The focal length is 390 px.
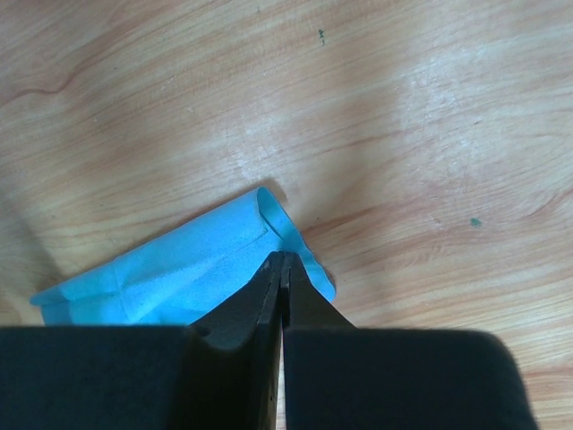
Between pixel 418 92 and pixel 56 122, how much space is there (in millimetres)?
132

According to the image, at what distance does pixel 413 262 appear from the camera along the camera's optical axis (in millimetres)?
145

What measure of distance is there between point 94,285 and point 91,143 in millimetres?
66

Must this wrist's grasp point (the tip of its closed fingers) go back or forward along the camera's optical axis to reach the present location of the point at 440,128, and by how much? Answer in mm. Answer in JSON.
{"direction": "back", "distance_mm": 27}

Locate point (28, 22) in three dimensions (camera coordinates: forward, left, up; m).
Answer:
(0.134, 0.088, 0.066)

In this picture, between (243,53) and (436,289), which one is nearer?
(243,53)

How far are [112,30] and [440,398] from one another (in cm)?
14.4

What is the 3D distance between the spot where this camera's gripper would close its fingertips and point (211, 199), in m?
0.038

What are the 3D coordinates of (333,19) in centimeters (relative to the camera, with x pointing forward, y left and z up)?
(11.5, -1.4, 5.9)

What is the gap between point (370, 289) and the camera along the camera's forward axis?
0.154 m

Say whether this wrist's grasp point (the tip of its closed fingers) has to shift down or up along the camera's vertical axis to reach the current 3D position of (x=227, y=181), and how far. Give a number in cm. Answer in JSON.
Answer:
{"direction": "up", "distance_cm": 3.1}

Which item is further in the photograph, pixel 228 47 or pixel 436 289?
pixel 436 289

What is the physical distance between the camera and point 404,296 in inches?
5.99

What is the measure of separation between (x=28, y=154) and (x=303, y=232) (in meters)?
0.115

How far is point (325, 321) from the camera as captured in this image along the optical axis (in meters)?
0.083

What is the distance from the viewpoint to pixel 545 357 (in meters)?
0.152

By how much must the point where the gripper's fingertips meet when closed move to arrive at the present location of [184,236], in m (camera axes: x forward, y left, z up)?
(0.007, 0.040, 0.010)

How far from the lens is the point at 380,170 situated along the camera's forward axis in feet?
0.433

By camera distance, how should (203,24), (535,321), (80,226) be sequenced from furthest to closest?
(80,226) → (535,321) → (203,24)

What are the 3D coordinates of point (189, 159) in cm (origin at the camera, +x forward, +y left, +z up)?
(14.4, 3.6, 2.1)

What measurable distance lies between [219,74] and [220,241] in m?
0.062

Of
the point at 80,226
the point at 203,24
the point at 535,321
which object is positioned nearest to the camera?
the point at 203,24

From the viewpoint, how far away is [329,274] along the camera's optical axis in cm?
15.5

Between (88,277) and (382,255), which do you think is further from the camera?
(88,277)

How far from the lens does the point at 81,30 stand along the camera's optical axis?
13.1cm

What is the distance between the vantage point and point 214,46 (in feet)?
0.410

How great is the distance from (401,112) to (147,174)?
3.81 inches
